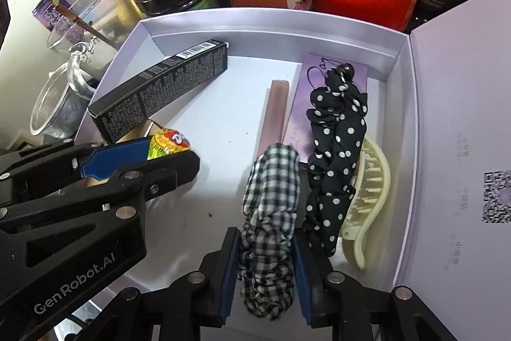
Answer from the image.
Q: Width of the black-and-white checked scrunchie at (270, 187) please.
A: ~1.1 in
